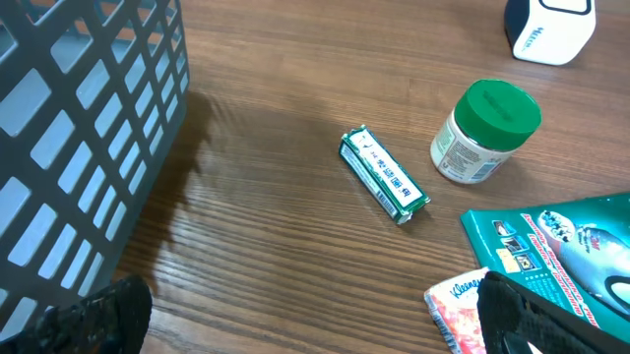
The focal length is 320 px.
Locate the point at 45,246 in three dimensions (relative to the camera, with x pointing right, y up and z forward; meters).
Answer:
(-0.128, -0.033, 0.150)

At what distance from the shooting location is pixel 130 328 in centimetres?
8.4

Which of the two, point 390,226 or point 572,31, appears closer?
point 390,226

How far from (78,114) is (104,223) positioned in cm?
7.9

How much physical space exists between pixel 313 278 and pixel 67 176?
0.179m

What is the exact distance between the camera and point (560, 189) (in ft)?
1.101

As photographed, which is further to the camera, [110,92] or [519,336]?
[110,92]

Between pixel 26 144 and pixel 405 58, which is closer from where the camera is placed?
pixel 26 144

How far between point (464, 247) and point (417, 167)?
9.0cm

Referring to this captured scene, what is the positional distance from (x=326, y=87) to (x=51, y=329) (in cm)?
35.6

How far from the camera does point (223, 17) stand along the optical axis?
44.1 cm

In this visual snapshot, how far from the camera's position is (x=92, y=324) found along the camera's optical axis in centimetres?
6.9

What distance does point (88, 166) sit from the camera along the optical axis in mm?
171

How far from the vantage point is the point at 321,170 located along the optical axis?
0.318 m

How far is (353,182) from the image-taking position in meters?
0.314

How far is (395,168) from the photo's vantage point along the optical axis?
0.293 meters

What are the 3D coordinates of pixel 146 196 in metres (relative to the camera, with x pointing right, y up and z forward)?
(-0.142, -0.015, 0.266)

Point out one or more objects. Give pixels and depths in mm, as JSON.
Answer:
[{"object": "green-lidded jar", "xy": [484, 130], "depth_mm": 264}, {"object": "green-and-white stick pack", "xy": [384, 175], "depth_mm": 288}]
